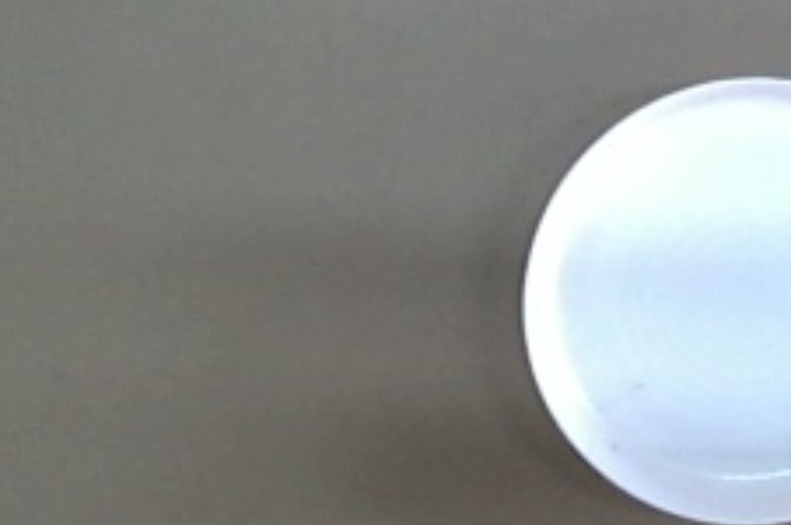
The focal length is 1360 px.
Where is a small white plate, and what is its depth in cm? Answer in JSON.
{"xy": [750, 285], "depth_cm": 56.3}
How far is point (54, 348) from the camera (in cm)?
56.8
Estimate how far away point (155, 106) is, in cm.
55.3
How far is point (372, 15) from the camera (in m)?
0.549
